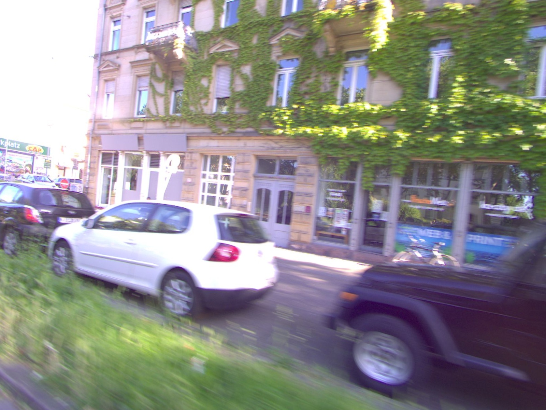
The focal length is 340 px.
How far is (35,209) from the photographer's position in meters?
6.37

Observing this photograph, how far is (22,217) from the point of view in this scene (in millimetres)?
6397

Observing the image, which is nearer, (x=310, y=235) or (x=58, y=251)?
(x=58, y=251)

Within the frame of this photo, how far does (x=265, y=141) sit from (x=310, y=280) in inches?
273

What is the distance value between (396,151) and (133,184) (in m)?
15.8

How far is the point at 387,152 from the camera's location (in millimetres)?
10971

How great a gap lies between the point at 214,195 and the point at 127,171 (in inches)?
247

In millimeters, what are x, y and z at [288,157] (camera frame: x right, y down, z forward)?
(583, -1772, 13104)

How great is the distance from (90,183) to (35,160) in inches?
1124

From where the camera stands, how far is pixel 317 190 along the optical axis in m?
12.4

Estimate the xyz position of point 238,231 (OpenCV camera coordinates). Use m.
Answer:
(-0.49, 0.35, 4.65)

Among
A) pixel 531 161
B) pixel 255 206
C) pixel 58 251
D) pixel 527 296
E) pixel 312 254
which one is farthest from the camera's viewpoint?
pixel 255 206

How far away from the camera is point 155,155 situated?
54.4 feet

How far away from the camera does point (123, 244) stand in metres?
4.69

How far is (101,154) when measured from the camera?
18.6m

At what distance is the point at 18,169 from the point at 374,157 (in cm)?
4284

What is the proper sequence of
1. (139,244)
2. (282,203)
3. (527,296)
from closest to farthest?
(527,296), (139,244), (282,203)

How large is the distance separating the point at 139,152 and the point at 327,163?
971 centimetres

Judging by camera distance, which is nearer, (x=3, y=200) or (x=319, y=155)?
(x=3, y=200)

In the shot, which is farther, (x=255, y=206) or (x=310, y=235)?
(x=255, y=206)

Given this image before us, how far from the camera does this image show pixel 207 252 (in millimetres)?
4132

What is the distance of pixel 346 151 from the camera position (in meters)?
11.6

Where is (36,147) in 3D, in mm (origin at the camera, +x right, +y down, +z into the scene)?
(-28603, -6676, 39955)
